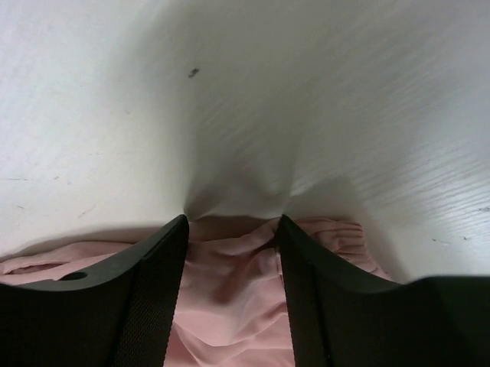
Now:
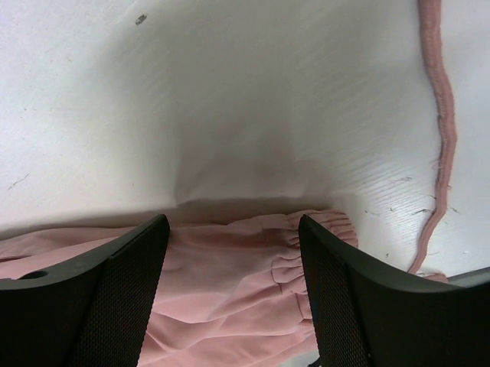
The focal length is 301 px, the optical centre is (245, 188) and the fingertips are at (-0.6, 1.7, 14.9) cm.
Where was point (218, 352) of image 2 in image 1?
[263, 363]
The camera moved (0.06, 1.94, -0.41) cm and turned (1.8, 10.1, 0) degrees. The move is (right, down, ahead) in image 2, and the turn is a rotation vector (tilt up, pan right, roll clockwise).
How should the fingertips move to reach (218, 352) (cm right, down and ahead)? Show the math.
Match in image 1: (263, 363)
Lens distortion: small
Corrected for the turn = (263, 363) rotated by (-1.8, -10.1, 0) degrees = (210, 377)
Shift in y = 377 - 352 = 25 px
Pixels from centre = 377 - 188 = 189 px
Depth = (focal length * move down - pixels from centre * move ahead) / shift = (301 * 1.94 - 189 * (-0.41)) / 25 = (583.94 - (-77.49)) / 25 = 661.43 / 25 = 26.5 cm
Right of the camera ≈ -2.4 cm
Down from the camera ≈ 14.6 cm
Offset = (right, down, depth) - fingertips = (-2.4, 14.6, 26.5) - (-0.6, 1.7, 14.9) = (-1.8, 12.9, 11.6) cm
Between the fingers? no
